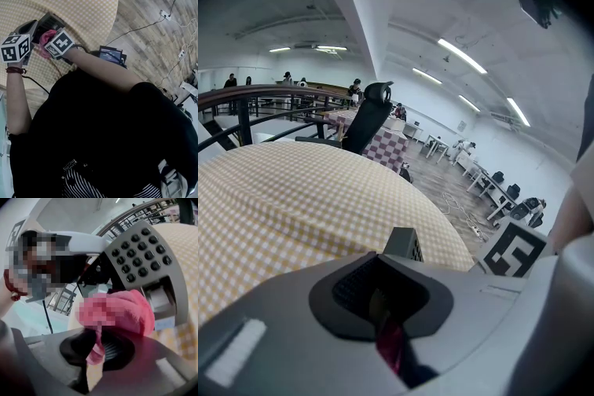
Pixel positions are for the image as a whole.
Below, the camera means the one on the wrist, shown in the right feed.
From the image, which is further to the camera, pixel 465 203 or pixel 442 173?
pixel 442 173

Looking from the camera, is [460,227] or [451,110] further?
[451,110]

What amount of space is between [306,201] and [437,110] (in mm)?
7503

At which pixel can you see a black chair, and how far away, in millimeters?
(366,115), 777 millimeters

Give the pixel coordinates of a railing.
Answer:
(203, 107)

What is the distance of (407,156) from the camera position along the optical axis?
12.155 feet

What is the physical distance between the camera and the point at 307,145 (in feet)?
1.31

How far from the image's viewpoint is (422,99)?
16.888 feet

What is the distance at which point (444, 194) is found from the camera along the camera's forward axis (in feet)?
8.84

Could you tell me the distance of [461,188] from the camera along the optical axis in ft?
11.67

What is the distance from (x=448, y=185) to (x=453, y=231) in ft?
10.49

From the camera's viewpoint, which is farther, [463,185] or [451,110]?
[451,110]

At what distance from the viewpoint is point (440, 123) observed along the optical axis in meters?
5.91

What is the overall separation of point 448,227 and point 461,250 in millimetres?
92

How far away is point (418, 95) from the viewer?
5009 millimetres

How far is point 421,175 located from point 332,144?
265.3cm

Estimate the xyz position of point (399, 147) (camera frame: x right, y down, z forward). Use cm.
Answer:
(5.3, -60.3, 136.0)

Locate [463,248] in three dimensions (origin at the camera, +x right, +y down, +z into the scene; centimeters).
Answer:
(23.7, 17.2, 37.5)

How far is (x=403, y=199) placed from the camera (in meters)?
0.42
